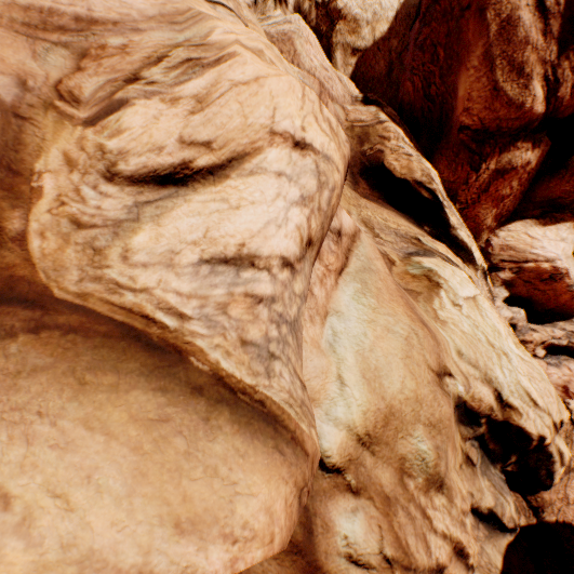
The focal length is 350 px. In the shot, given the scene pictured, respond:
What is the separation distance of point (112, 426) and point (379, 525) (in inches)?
159

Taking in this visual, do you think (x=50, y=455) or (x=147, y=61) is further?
(x=147, y=61)

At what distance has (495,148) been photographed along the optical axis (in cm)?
1201

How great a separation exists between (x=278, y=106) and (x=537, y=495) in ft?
38.3

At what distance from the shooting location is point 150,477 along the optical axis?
3240mm

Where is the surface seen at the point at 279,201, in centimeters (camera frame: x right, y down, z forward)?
(-9, -112, 459)

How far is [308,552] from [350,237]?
5.16m

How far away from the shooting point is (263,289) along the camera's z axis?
429 centimetres

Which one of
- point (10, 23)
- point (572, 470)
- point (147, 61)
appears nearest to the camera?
point (147, 61)

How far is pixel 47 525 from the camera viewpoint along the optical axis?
118 inches

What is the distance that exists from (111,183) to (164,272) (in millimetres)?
1995

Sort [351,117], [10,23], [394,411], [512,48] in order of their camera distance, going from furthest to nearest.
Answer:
[351,117] > [512,48] > [10,23] > [394,411]

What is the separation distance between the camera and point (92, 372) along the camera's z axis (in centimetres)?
370

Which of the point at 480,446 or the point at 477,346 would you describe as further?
the point at 480,446

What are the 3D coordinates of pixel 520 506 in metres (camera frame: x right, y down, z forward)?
(6.47, 6.07, 9.12)

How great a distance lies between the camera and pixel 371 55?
69.7ft

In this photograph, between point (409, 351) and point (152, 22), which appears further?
point (152, 22)

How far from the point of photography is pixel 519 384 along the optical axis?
708cm

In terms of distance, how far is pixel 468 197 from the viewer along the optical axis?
1297cm

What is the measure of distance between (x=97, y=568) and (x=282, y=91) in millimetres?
5587

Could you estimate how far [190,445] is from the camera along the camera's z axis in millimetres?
3416

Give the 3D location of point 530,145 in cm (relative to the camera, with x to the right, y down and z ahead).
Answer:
(854, -495, 1181)

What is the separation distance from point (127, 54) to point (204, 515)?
7.43 meters
